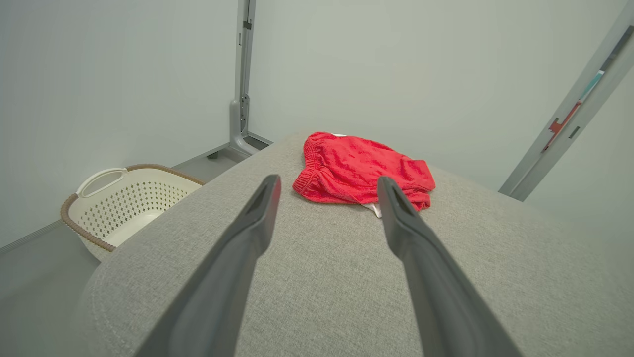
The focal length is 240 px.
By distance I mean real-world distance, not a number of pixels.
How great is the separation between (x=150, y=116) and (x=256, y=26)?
0.496m

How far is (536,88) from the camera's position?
0.603 m

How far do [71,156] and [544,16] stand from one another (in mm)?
1129

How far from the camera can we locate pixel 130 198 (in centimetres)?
64.9

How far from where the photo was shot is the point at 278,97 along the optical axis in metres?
0.948

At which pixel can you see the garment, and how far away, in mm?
(361, 170), 350 mm

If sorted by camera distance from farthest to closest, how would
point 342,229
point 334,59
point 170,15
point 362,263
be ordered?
point 334,59 → point 170,15 → point 342,229 → point 362,263

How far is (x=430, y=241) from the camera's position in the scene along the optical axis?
0.072 meters

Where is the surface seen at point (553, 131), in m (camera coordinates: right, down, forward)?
(0.634, -0.103, 0.622)

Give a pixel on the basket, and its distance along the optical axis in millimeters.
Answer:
(124, 198), 639 millimeters

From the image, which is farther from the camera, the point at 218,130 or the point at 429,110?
the point at 218,130

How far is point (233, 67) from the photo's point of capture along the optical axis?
82.2 centimetres

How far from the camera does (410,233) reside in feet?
0.248

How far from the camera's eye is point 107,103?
0.528 metres

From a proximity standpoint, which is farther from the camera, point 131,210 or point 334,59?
point 334,59

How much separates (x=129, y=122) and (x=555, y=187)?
3.859 ft

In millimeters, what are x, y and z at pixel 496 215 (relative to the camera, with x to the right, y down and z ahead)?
(283, 73, 373)

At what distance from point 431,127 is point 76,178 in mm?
952

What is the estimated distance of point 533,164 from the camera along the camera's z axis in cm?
67.2
